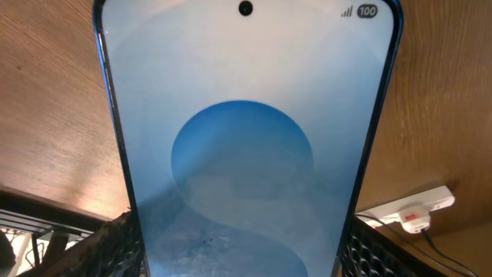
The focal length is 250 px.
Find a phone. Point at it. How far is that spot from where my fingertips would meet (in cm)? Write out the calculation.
Where the fingertips would meet: pixel (243, 227), depth ≈ 9.5 cm
Phone: pixel (247, 80), depth ≈ 7.0 cm
Forward = object depth - fingertip depth = 7.0 - 9.5 = -2.5 cm
Right of the fingertips ≈ 0.1 cm
Down from the fingertips ≈ -5.0 cm
Total distance = √(forward² + right² + down²) = √((-2.5)² + 0.1² + (-5.0)²) = 5.6 cm
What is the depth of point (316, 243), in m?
0.091
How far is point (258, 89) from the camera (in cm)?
7.1
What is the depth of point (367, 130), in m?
0.073
